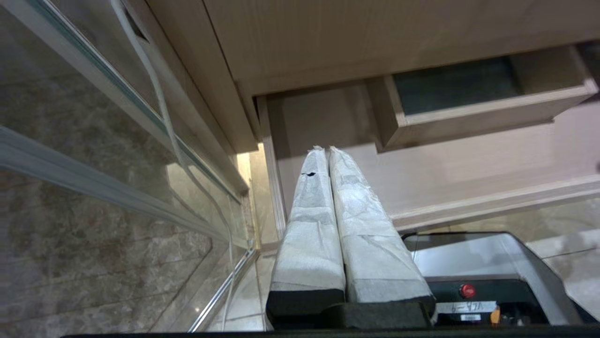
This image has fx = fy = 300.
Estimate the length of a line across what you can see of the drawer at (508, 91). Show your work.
Real size ≈ 43.2 cm
Endpoints: (373, 115), (591, 78)
Size in pixels = √((591 − 373)² + (115 − 78)²) = 221 px
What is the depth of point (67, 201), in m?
0.754
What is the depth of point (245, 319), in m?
0.743
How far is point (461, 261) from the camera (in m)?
0.614
